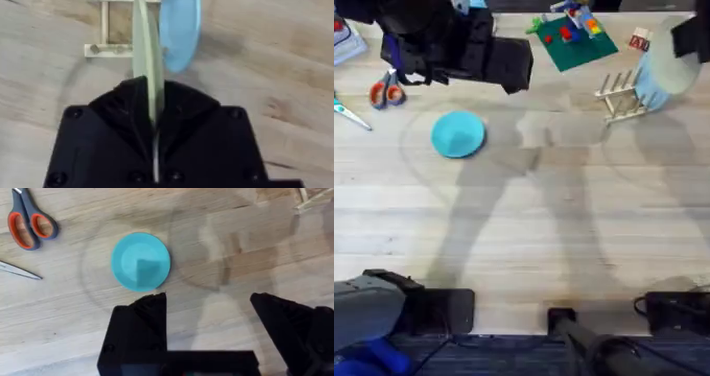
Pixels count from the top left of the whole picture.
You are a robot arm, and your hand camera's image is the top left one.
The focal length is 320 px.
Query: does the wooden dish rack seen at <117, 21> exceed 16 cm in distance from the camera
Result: Yes
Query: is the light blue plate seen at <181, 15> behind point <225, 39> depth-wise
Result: No
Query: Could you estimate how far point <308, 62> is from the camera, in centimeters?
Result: About 44.7 cm
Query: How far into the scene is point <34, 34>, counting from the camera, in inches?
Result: About 14.8 in
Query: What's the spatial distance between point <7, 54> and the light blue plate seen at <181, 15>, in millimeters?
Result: About 211 mm
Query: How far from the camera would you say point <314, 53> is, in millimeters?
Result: About 448 mm
